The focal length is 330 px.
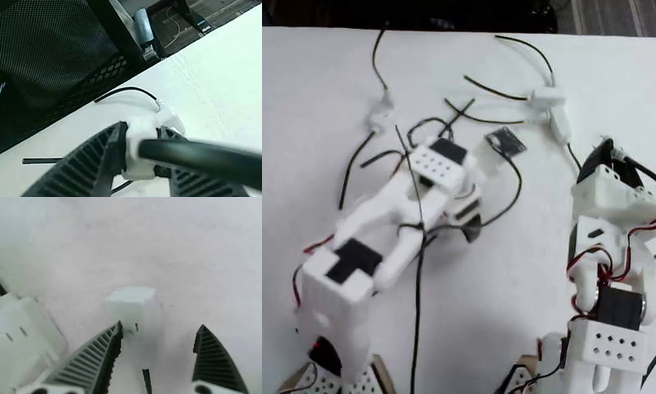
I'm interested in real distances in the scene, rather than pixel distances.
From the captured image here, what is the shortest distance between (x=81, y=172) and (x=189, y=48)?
0.424m

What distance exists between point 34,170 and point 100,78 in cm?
42.2

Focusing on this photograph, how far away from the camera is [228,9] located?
76.72 inches

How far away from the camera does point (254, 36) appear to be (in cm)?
44.8

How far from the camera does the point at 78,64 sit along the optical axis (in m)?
0.808

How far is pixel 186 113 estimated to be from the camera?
40.1 centimetres

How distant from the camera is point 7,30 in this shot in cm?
68.4

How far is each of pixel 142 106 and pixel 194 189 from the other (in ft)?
1.171

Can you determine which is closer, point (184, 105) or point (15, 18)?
point (184, 105)

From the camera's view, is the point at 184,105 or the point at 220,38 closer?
the point at 184,105

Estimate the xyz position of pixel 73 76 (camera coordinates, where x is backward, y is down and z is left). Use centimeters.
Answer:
(-82.8, -5.6, 14.2)

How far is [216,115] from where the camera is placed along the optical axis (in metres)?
0.375

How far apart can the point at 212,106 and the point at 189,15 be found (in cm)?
182.0

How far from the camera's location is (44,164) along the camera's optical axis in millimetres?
461

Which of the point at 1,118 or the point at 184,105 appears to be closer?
the point at 184,105

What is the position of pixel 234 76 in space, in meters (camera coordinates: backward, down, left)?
(-0.409, -0.027, -0.132)

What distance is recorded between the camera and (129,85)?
505mm

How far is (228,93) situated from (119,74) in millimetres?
475

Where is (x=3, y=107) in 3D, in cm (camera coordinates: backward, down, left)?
(-85.0, 2.2, 31.9)

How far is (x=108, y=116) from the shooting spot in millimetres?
473

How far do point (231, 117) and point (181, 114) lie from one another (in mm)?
65

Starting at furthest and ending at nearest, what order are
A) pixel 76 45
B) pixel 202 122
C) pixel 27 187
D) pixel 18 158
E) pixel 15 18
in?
1. pixel 76 45
2. pixel 15 18
3. pixel 18 158
4. pixel 27 187
5. pixel 202 122

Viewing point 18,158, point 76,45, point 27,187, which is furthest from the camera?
point 76,45
